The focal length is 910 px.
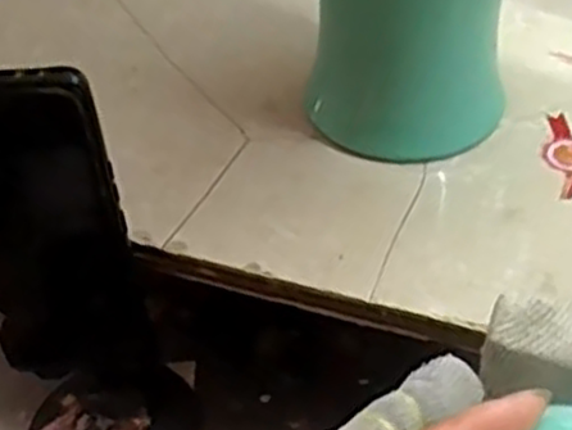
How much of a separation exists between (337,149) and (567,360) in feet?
0.58

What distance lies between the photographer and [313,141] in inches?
18.33

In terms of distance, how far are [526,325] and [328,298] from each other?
0.301 ft

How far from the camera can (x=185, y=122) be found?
48.1cm

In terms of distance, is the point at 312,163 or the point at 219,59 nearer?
the point at 312,163

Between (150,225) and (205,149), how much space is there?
60 millimetres

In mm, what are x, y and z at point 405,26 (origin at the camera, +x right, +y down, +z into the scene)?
(52, -82, 402)

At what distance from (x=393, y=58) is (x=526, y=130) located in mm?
89

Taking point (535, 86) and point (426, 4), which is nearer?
point (426, 4)

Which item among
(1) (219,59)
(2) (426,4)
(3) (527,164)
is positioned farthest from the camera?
(1) (219,59)

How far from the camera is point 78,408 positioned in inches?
19.38

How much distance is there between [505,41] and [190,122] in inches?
7.11

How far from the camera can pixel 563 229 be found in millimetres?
409

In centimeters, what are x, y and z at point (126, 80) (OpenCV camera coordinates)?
(-8.8, -7.5, 50.5)

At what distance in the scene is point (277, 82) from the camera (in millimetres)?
501

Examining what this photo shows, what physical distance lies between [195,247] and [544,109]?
194 mm

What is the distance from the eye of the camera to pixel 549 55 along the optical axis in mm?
500

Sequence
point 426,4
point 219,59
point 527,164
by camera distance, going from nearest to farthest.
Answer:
point 426,4, point 527,164, point 219,59

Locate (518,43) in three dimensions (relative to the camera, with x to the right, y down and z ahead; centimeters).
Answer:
(12.9, -9.5, 50.9)

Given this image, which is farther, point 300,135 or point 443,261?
point 300,135

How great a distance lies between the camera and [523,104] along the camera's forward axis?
0.47 meters

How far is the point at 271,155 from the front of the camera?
45.9 cm

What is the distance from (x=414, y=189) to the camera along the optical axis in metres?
0.43
